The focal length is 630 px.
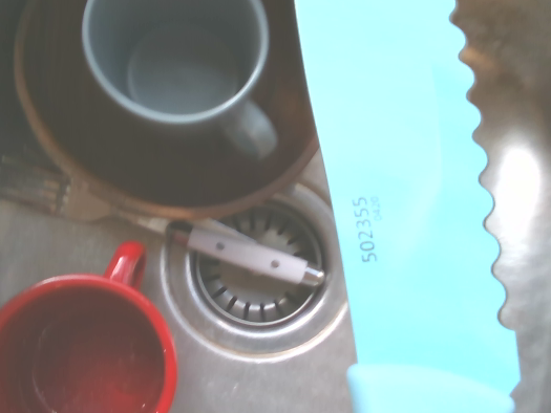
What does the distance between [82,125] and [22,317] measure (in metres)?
0.116

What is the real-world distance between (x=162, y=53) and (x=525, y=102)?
0.227 metres

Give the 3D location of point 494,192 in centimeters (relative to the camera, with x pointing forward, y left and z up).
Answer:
(39.9, -13.6, 0.9)

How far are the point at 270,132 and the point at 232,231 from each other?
8.8 centimetres

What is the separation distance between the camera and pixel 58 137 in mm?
358

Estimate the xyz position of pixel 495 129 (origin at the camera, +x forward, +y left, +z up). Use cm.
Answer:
(40.3, -13.8, 4.8)

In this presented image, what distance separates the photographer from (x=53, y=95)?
1.196ft

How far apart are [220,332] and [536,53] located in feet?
0.851

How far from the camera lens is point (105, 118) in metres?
0.373

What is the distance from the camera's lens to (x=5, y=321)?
29.5 cm

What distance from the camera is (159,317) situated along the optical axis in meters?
0.295

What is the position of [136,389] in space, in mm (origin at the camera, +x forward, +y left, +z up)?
(363, 79, -104)

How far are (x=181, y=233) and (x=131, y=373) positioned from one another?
85 millimetres

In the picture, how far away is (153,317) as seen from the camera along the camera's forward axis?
294 mm

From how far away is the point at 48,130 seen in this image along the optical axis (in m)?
0.356

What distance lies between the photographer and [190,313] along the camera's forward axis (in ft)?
1.243

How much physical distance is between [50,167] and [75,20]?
0.289 feet

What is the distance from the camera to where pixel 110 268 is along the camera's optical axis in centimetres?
31.5
